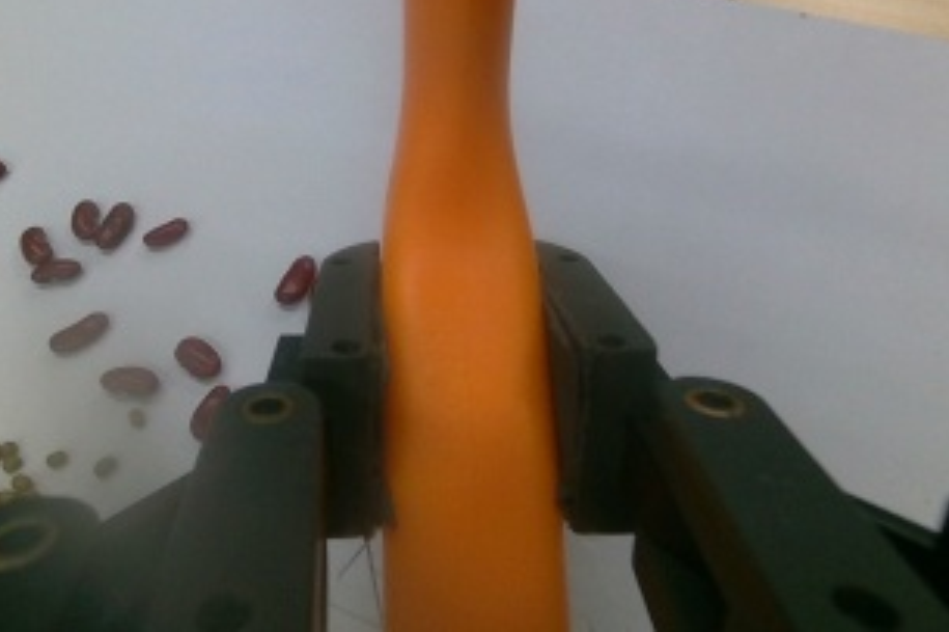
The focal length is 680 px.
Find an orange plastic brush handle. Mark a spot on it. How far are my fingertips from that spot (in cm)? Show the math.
Where the fingertips would meet: at (440, 308), depth ≈ 11.2 cm
Orange plastic brush handle: at (474, 540), depth ≈ 7.2 cm
Ahead = object depth - fingertip depth = 7.2 - 11.2 = -4.0 cm
Right of the fingertips ≈ 0.0 cm
Down from the fingertips ≈ 2.2 cm
Total distance = √(ahead² + right² + down²) = √((-4.0)² + 0.0² + 2.2²) = 4.6 cm
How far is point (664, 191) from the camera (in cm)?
20.6
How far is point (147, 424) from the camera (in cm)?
18.0
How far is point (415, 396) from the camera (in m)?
0.080
